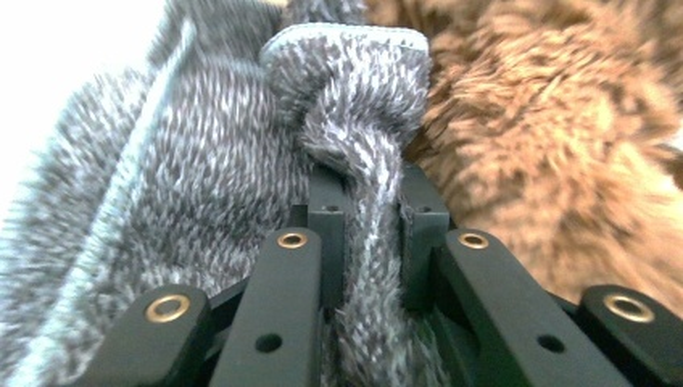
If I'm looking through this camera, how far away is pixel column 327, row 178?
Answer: 98 mm
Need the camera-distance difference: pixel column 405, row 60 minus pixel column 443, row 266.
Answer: 21 mm
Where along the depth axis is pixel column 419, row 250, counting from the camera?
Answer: 82 mm
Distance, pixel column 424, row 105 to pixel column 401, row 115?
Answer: 9 mm
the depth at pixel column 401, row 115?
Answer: 99 mm
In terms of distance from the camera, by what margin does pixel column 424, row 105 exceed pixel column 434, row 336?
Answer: 23 mm
